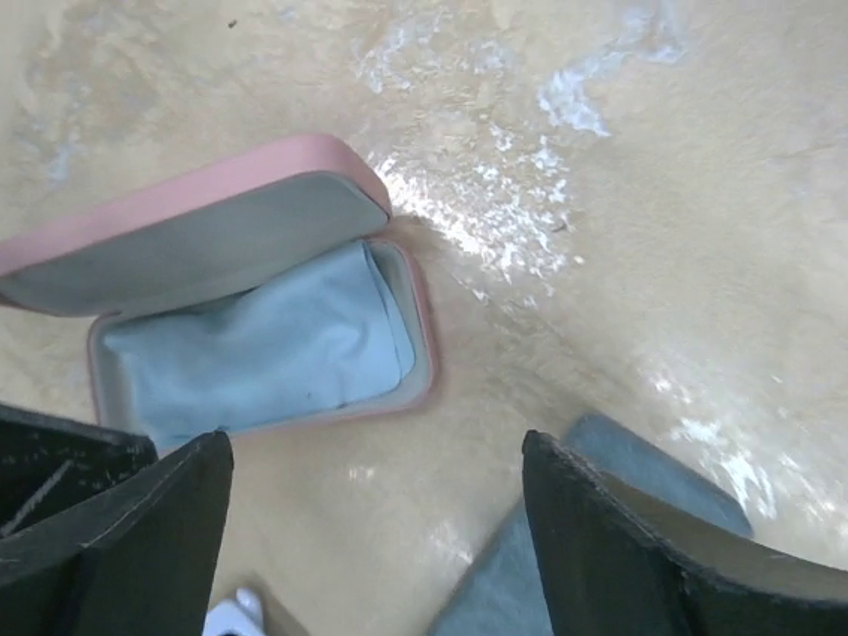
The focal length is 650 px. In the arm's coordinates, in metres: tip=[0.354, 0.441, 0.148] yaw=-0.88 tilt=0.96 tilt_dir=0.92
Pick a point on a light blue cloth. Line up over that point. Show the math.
Light blue cloth: pixel (295, 350)
Going straight down, the gripper lands at: (469, 462)
Error right in the image ≈ -0.071 m
Error up in the image ≈ 0.047 m
Image right, in the arm's axes = (cos(yaw), sin(yaw)) = (cos(-0.88), sin(-0.88)) = (0.637, -0.771)
Image up, in the arm's axes = (-sin(yaw), cos(yaw)) = (0.771, 0.637)
Move = error right * image right + error up * image up = -0.071 * (0.637, -0.771) + 0.047 * (0.771, 0.637) = (-0.009, 0.085) m
Target = tip + move = (0.354, 0.441) + (-0.009, 0.085) = (0.345, 0.526) m
Length of the move = sqrt((-0.009)^2 + 0.085^2) = 0.085 m
Lined up to begin with (within 0.02 m)? 0.085 >= 0.02, so no
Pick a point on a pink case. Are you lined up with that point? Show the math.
Pink case: pixel (180, 246)
Going straight down, the gripper lands at: (469, 462)
Error right in the image ≈ -0.091 m
Error up in the image ≈ 0.079 m
Image right, in the arm's axes = (cos(yaw), sin(yaw)) = (cos(-0.88), sin(-0.88)) = (0.637, -0.771)
Image up, in the arm's axes = (-sin(yaw), cos(yaw)) = (0.771, 0.637)
Move = error right * image right + error up * image up = -0.091 * (0.637, -0.771) + 0.079 * (0.771, 0.637) = (0.003, 0.120) m
Target = tip + move = (0.354, 0.441) + (0.003, 0.120) = (0.357, 0.561) m
Length of the move = sqrt(0.003^2 + 0.120^2) = 0.120 m
Lined up (within 0.02 m)? 0.120 >= 0.02, so no
